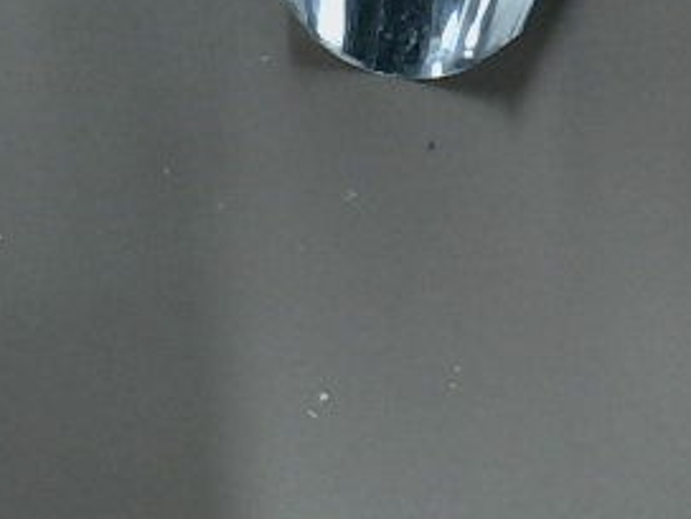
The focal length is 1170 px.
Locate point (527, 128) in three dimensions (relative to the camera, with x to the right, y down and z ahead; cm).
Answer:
(5.3, -3.8, 35.0)

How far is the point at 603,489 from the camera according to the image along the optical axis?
1.131 ft

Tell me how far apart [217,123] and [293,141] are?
0.077 ft

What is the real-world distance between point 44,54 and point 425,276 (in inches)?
5.17

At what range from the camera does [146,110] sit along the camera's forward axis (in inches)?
13.96

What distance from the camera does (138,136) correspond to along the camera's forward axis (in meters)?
0.354

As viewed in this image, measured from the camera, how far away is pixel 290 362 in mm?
350

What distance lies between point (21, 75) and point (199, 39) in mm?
54

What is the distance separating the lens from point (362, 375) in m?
0.349

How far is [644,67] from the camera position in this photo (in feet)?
1.146

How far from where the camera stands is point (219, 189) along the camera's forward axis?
35.3cm

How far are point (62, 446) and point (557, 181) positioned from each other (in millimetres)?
168

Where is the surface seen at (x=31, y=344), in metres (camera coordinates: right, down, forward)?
(-0.095, 0.026, 0.353)

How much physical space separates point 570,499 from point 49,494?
157 mm

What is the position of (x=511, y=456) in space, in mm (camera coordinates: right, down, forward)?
(50, 59, 346)

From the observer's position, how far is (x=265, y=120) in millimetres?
353

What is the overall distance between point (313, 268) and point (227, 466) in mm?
65

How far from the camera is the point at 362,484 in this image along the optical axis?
34.8 cm
